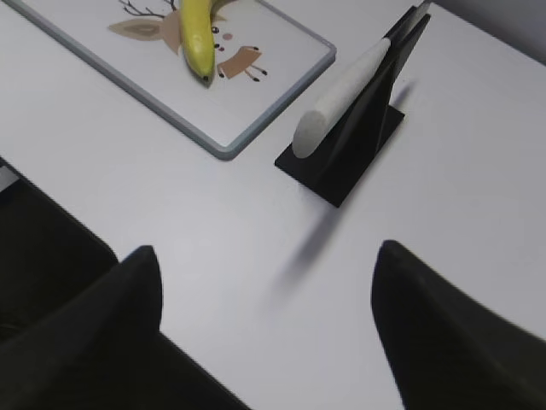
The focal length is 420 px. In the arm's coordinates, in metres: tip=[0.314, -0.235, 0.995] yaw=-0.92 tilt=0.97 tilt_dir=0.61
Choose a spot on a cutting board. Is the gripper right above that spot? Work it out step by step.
Cutting board: at (270, 57)
Going straight down, the gripper lands at: (247, 380)
Error right in the image ~ 0.021 m
Error up in the image ~ 0.340 m
Image right, in the arm's axes = (cos(yaw), sin(yaw)) = (cos(-0.92), sin(-0.92)) = (0.606, -0.796)
Image up, in the arm's axes = (-sin(yaw), cos(yaw)) = (0.796, 0.606)
Move = error right * image right + error up * image up = 0.021 * (0.606, -0.796) + 0.340 * (0.796, 0.606) = (0.283, 0.189) m
Target = tip + move = (0.314, -0.235) + (0.283, 0.189) = (0.597, -0.046) m
Length of the move = sqrt(0.283**2 + 0.189**2) = 0.340 m
Lined up (within 0.02 m)? 0.340 >= 0.02, so no
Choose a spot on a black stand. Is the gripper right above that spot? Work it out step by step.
Black stand: at (334, 168)
Going straight down, the gripper lands at: (247, 380)
Error right in the image ~ 0.084 m
Error up in the image ~ 0.193 m
Image right, in the arm's axes = (cos(yaw), sin(yaw)) = (cos(-0.92), sin(-0.92)) = (0.606, -0.796)
Image up, in the arm's axes = (-sin(yaw), cos(yaw)) = (0.796, 0.606)
Move = error right * image right + error up * image up = 0.084 * (0.606, -0.796) + 0.193 * (0.796, 0.606) = (0.205, 0.050) m
Target = tip + move = (0.314, -0.235) + (0.205, 0.050) = (0.519, -0.185) m
Length of the move = sqrt(0.205**2 + 0.050**2) = 0.211 m
Lined up (within 0.02 m)? 0.211 >= 0.02, so no
